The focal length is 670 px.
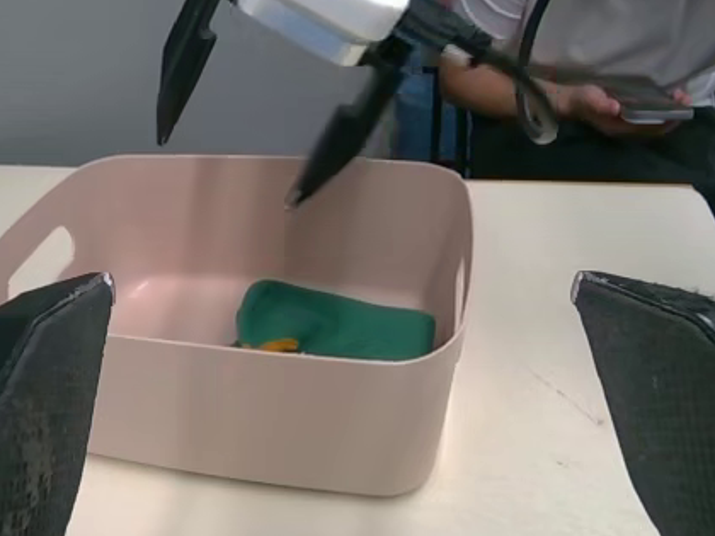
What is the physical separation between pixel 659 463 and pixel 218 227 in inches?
14.69

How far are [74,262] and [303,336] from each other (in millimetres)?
153

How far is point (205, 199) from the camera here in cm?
42.2

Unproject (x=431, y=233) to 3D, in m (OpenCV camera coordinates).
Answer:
(0.042, -0.021, 0.406)

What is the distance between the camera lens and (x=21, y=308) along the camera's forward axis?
7.5cm

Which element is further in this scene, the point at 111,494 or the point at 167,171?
the point at 167,171

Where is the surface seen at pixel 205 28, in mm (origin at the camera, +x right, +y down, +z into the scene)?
(-55, -86, 232)

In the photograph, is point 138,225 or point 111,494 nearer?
point 111,494

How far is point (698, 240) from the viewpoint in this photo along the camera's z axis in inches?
19.30

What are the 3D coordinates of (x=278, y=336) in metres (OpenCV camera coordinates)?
(-0.045, 0.037, 0.372)

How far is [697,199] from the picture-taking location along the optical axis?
0.540 m

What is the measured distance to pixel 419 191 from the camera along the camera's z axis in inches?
15.59

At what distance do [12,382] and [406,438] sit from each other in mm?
248

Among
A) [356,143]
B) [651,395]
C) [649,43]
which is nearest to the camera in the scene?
[651,395]

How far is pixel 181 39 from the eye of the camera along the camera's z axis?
237 mm

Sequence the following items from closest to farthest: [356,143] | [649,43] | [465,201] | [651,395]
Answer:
[651,395] < [356,143] < [465,201] < [649,43]

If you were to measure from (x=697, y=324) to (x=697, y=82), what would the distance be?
40.29 inches

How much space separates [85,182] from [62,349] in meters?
0.362

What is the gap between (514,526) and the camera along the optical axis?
1.030 ft

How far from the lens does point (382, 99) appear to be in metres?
0.260

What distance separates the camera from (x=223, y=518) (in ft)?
1.046

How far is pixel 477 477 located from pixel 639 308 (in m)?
0.263
